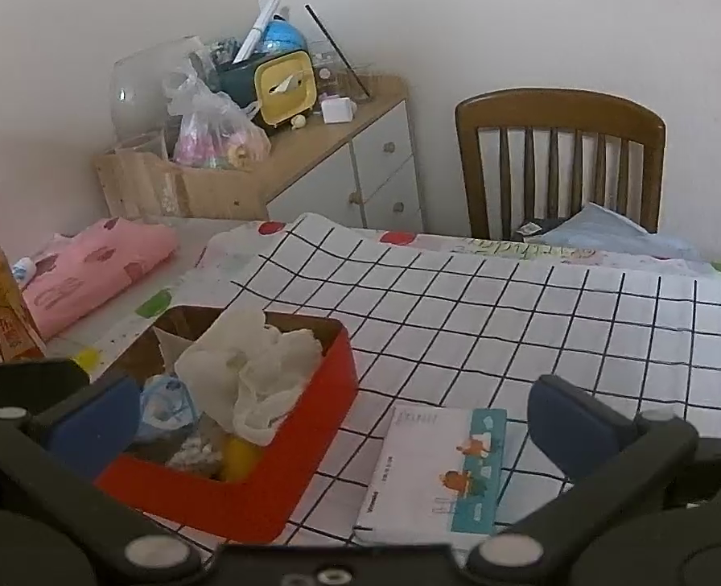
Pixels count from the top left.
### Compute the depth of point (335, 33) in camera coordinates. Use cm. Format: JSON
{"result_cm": 129.0}

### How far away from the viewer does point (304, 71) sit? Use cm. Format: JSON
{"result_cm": 114.3}

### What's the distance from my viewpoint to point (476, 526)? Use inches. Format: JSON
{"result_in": 13.3}

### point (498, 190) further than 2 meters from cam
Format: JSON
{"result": false}

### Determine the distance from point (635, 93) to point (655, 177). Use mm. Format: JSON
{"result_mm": 215}

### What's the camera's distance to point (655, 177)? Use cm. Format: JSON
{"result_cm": 99.2}

